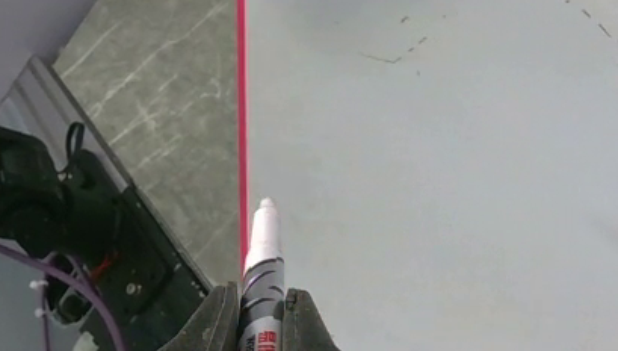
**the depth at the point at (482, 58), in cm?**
around 29.5cm

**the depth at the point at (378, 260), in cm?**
around 35.9cm

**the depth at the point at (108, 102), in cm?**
around 69.5cm

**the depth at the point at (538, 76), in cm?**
around 28.1cm

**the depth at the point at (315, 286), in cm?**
around 39.6cm

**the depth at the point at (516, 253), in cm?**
around 30.5cm

